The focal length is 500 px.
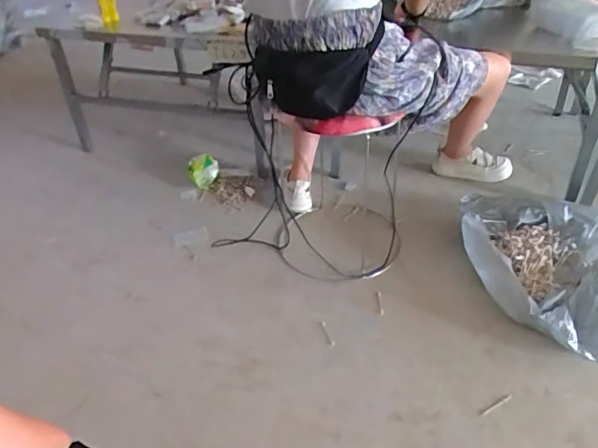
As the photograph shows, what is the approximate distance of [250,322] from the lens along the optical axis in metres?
1.232

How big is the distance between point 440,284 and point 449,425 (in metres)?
0.401

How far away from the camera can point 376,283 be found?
4.170ft

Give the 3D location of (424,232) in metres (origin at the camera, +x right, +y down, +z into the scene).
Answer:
(0.365, 0.027, 1.436)

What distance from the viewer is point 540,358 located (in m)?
1.049

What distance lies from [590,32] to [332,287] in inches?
35.19

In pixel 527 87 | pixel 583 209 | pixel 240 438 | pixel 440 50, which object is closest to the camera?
pixel 240 438

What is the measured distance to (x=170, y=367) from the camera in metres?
1.091

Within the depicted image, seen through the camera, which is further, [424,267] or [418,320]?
[424,267]

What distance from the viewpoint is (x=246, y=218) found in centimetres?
151.6

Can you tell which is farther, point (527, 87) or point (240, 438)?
point (527, 87)

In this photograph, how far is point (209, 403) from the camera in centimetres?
103.5

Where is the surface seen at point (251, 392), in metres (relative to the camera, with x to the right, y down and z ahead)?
(-0.102, 0.358, 1.048)

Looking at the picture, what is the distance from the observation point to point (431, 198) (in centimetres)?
152.4

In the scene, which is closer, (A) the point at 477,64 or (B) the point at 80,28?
(A) the point at 477,64

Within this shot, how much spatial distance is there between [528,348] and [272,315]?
593 mm

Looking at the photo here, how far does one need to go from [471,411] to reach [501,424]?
6.0cm

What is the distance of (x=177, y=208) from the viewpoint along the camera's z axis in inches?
61.97

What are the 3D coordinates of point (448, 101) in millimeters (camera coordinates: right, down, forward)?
(341, -280, 1128)

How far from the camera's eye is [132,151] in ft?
6.178

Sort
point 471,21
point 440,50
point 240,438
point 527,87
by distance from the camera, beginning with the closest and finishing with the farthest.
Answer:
point 240,438, point 440,50, point 471,21, point 527,87

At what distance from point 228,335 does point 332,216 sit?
1.682 feet

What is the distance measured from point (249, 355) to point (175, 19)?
114.4 cm
